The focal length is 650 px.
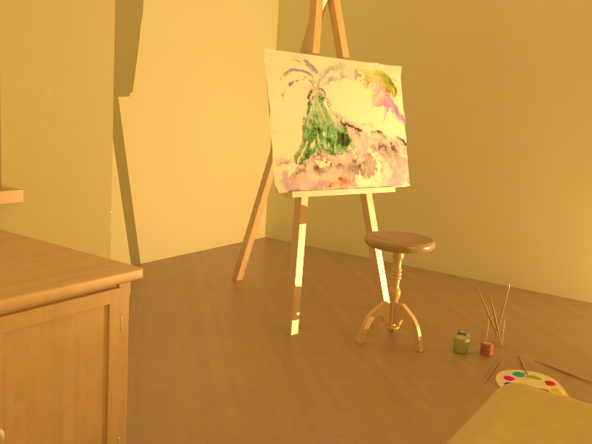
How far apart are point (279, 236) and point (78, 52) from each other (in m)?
3.63

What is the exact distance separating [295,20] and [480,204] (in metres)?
2.16

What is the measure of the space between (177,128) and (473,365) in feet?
8.79

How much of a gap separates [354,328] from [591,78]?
2.30 metres

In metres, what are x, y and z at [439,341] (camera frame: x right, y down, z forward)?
(0.75, 0.63, 3.41)

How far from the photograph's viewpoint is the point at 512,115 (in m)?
4.53

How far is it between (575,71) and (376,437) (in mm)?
3023

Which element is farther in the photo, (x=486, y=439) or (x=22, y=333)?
(x=486, y=439)

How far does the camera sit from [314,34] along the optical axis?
3461 mm

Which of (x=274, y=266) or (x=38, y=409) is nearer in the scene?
(x=38, y=409)

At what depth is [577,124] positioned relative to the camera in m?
4.31

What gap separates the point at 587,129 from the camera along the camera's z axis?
428cm

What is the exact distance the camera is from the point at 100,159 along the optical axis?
238cm

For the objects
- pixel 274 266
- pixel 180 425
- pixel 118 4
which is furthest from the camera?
pixel 274 266

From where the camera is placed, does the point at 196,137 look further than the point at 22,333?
Yes

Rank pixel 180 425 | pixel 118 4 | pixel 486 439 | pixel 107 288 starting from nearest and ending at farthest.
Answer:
pixel 486 439 < pixel 107 288 < pixel 180 425 < pixel 118 4

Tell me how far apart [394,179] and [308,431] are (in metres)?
1.85

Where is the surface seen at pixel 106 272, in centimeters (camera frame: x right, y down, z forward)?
(-47, 13, 160)

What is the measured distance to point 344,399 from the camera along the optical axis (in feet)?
8.67

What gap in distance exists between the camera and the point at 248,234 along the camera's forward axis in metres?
4.17

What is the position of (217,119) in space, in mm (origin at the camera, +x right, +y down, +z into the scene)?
(-616, -806, 5028)

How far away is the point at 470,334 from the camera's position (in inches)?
140

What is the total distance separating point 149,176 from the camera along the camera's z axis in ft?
14.8
